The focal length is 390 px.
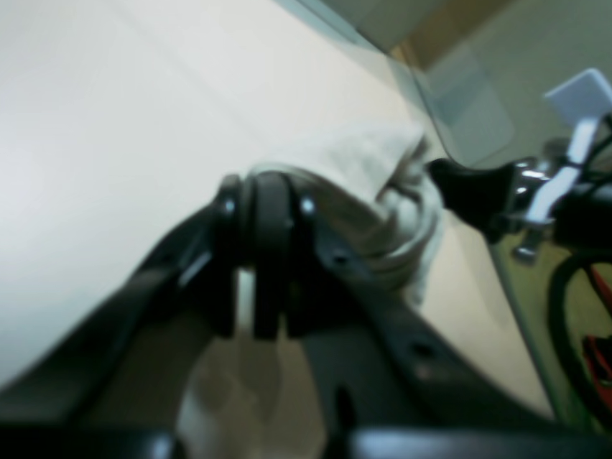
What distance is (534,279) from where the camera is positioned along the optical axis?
0.761 m

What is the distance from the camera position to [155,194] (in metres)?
0.284

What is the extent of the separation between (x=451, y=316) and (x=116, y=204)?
0.416 metres

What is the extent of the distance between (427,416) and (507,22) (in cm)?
96.7

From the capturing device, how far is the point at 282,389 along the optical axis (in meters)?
0.281

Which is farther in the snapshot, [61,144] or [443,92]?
[443,92]

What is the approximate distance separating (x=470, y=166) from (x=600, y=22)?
305 mm

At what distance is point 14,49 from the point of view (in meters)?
0.257

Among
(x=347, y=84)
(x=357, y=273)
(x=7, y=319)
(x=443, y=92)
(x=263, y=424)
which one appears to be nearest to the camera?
(x=357, y=273)

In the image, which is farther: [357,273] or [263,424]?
[263,424]

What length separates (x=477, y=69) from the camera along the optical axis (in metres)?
0.857

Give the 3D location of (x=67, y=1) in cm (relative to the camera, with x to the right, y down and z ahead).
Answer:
(-20.9, -20.1, 31.3)

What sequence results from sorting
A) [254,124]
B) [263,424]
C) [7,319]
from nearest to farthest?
[7,319] < [263,424] < [254,124]

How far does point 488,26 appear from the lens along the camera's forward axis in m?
0.850

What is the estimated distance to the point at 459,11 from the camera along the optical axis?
2.941 ft

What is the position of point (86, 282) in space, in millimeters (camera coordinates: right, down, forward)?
(-133, 32, 222)

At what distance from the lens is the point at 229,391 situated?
0.253 meters

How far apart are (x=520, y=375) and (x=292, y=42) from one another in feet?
1.800

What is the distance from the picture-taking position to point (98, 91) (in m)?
0.291

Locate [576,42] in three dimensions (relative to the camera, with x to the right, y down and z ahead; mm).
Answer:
(471, -331, 744)

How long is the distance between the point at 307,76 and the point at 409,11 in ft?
1.204

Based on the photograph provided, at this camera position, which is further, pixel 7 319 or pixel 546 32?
pixel 546 32

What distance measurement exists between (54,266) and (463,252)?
56.2cm
